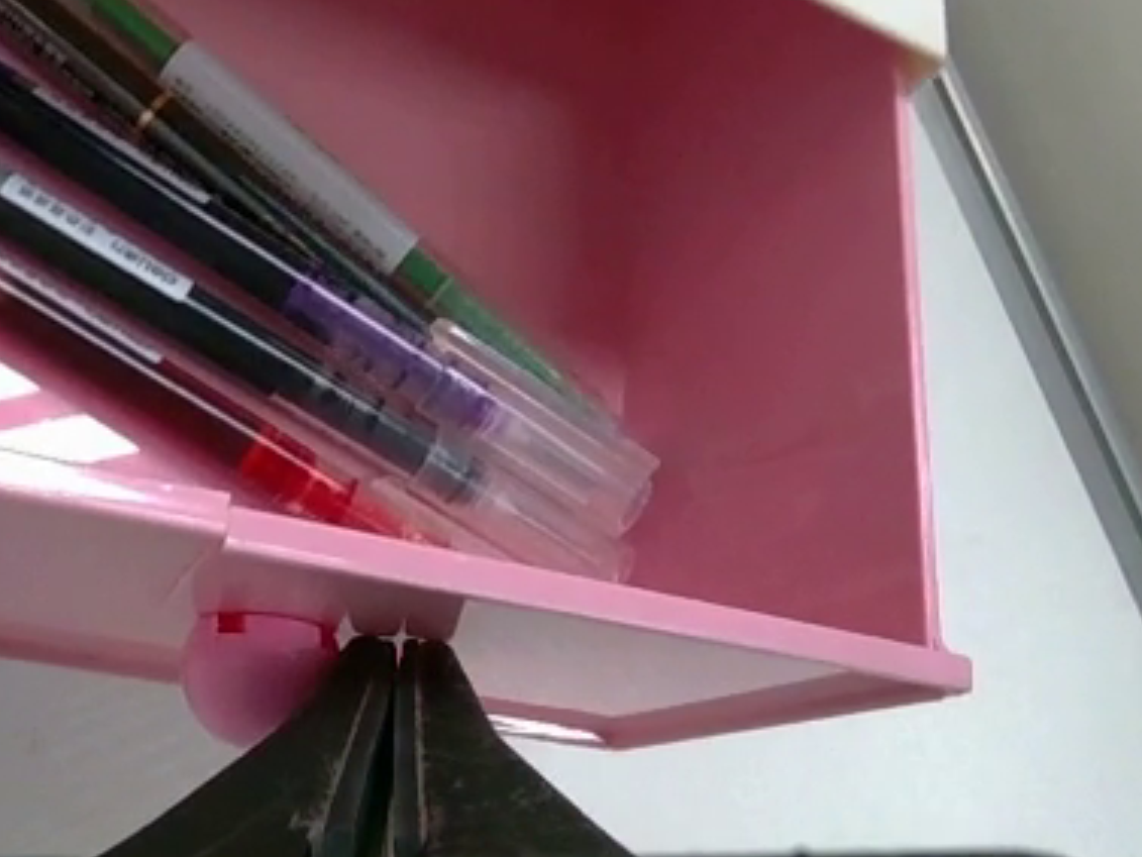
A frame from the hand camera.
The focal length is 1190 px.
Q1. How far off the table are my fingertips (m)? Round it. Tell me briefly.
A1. The drop is 0.12 m.

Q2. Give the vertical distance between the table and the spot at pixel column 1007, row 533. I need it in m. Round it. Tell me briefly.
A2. It's 0.00 m up.

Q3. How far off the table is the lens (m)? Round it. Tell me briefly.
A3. The camera is at 0.25 m.

